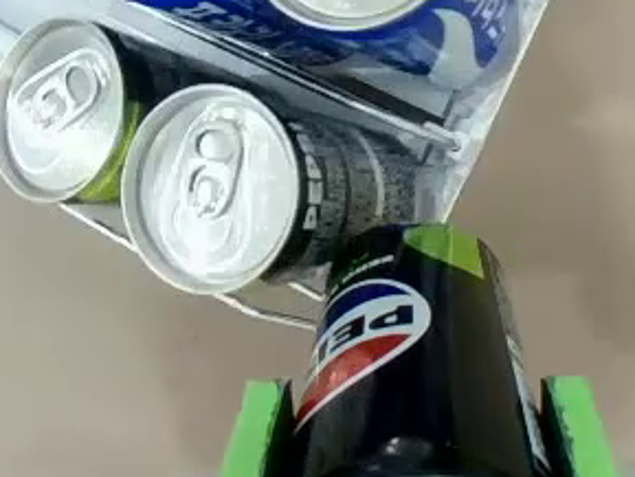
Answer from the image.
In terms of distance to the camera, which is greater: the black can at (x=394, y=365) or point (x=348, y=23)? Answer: Point (x=348, y=23)
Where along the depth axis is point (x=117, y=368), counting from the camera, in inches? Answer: 14.3in
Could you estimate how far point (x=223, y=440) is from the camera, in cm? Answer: 34.7cm
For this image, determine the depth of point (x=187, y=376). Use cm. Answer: 35.0cm
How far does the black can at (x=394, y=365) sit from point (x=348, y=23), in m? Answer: 0.075m
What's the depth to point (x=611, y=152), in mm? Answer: 282mm
